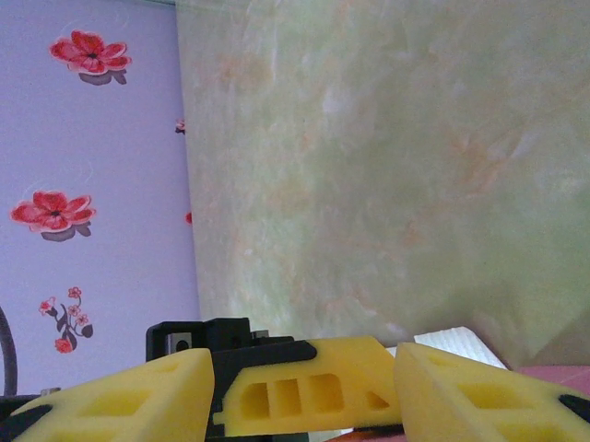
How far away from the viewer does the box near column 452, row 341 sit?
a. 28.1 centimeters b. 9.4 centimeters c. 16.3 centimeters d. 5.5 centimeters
c. 16.3 centimeters
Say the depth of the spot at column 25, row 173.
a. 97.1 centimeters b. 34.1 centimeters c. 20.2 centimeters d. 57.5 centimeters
d. 57.5 centimeters
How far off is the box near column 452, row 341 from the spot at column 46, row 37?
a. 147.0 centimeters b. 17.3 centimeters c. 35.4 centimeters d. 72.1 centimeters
d. 72.1 centimeters
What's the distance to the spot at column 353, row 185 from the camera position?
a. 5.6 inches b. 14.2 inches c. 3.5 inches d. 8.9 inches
d. 8.9 inches
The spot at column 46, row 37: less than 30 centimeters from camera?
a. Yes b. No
b. No
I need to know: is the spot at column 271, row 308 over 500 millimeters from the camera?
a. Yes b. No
b. No
